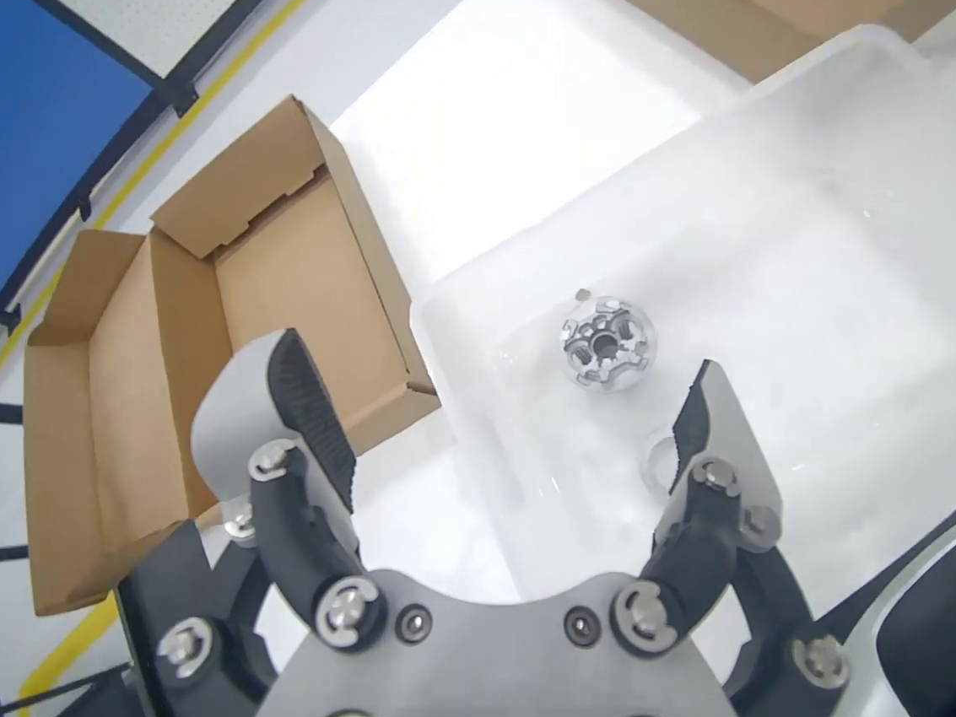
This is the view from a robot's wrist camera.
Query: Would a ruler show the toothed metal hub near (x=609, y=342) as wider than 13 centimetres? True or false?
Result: false
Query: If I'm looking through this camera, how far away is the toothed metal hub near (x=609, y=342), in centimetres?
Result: 23.3 centimetres
